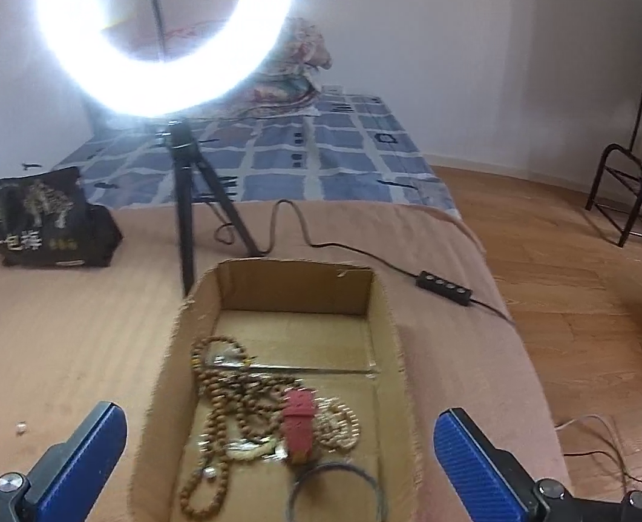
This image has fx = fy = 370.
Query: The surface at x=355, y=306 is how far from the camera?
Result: 0.380 m
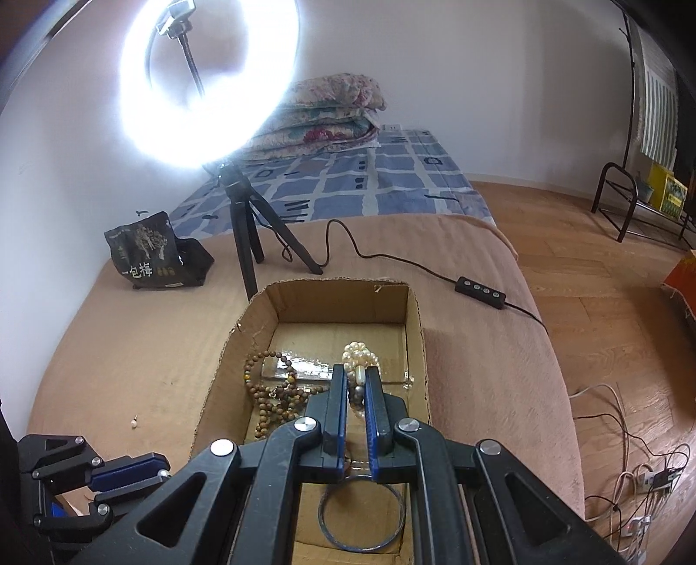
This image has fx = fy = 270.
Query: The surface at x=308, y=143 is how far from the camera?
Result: 0.903 m
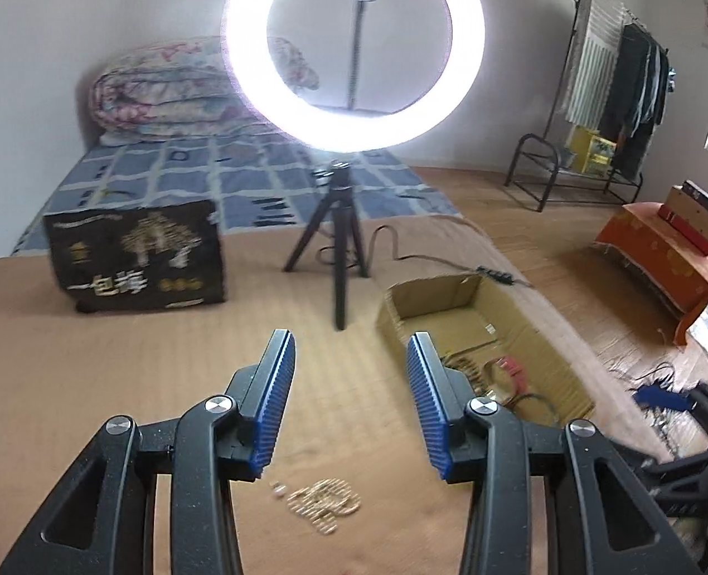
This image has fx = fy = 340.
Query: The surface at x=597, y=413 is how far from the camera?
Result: 0.366 m
